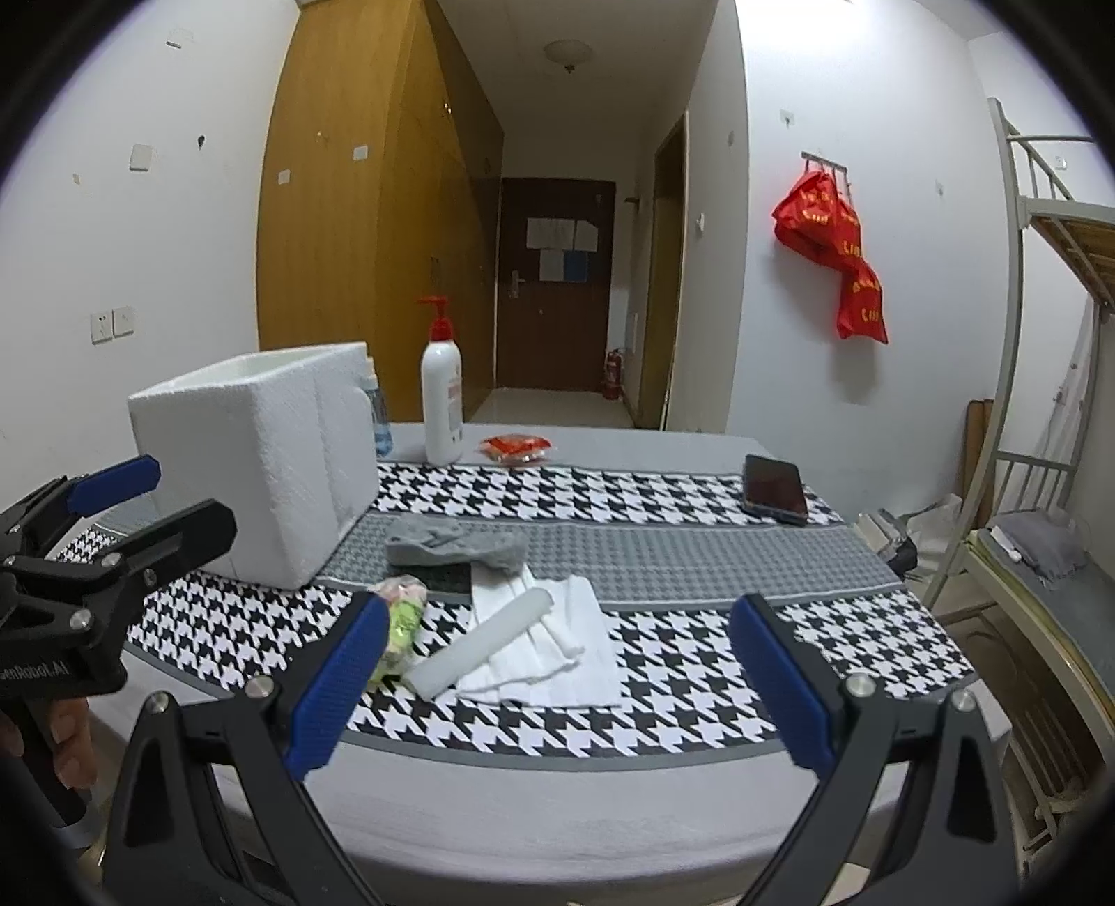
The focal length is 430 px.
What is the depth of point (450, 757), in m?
0.18
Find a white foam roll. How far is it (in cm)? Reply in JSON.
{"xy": [482, 645], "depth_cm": 24.0}
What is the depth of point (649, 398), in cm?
293.7
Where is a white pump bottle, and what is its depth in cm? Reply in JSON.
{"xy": [441, 396], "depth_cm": 46.7}
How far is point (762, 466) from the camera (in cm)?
51.0
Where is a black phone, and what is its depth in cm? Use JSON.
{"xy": [772, 489], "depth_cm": 44.9}
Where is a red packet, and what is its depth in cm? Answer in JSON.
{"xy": [517, 447], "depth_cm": 50.4}
